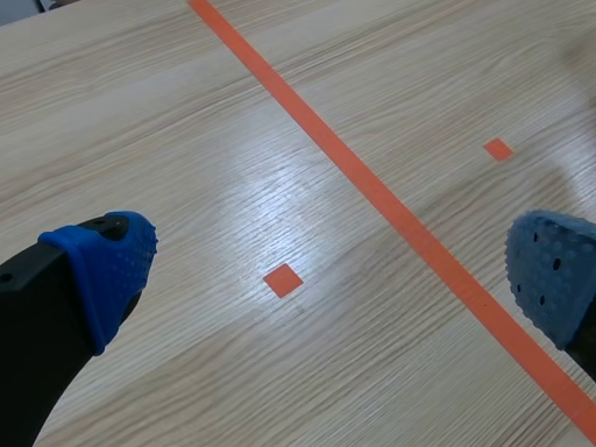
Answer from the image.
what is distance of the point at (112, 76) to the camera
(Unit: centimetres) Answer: I'd say 41.7cm.
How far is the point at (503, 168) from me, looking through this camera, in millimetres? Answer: It's 373mm away.
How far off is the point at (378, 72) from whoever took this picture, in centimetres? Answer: The point at (378, 72) sits about 42.8cm away.
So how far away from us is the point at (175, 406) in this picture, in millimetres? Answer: 271mm.
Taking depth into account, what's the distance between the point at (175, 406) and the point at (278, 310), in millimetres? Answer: It's about 85mm.
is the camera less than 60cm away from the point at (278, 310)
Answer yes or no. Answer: Yes.
